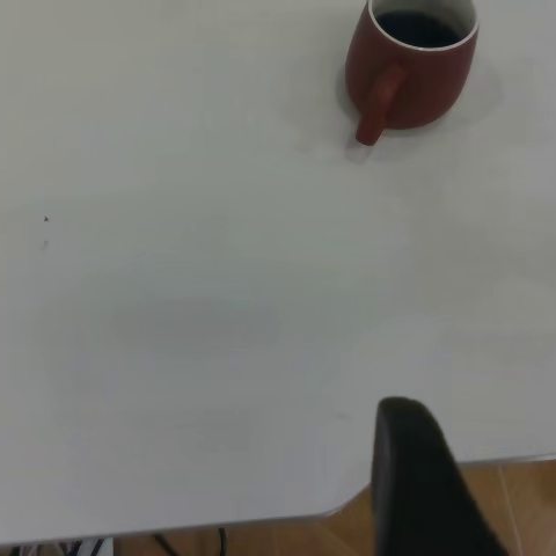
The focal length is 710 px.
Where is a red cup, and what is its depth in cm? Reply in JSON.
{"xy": [415, 70], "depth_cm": 51.0}
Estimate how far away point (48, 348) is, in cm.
50.9
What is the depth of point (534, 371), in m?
0.50
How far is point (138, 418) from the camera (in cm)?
48.7
